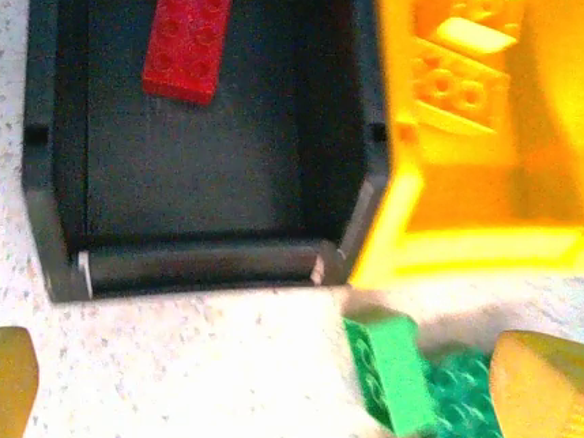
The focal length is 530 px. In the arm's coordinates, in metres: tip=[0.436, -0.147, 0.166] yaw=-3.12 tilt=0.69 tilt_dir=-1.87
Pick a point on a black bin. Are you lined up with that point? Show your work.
Black bin: at (249, 188)
Going straight down, the gripper lands at: (180, 298)
Error right in the image: about 0.030 m
Error up in the image: about 0.051 m
Image right, in the arm's axes = (cos(yaw), sin(yaw)) = (cos(-3.12), sin(-3.12)) = (-1.000, -0.022)
Image up, in the arm's axes = (-sin(yaw), cos(yaw)) = (0.022, -1.000)
Move = error right * image right + error up * image up = 0.030 * (-1.000, -0.022) + 0.051 * (0.022, -1.000) = (-0.029, -0.052) m
Target = tip + move = (0.436, -0.147) + (-0.029, -0.052) = (0.407, -0.199) m
Distance to move = sqrt((-0.029)^2 + (-0.052)^2) = 0.060 m
Lined up (within 0.02 m)? 0.060 >= 0.02, so no
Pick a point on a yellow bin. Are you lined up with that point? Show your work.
Yellow bin: at (531, 129)
Going straight down, the gripper lands at: (180, 298)
Error right in the image: about 0.174 m
Error up in the image: about 0.083 m
Image right, in the arm's axes = (cos(yaw), sin(yaw)) = (cos(-3.12), sin(-3.12)) = (-1.000, -0.022)
Image up, in the arm's axes = (-sin(yaw), cos(yaw)) = (0.022, -1.000)
Move = error right * image right + error up * image up = 0.174 * (-1.000, -0.022) + 0.083 * (0.022, -1.000) = (-0.172, -0.087) m
Target = tip + move = (0.436, -0.147) + (-0.172, -0.087) = (0.264, -0.234) m
Distance to move = sqrt((-0.172)^2 + (-0.087)^2) = 0.193 m
Lined up (within 0.02 m)? 0.193 >= 0.02, so no
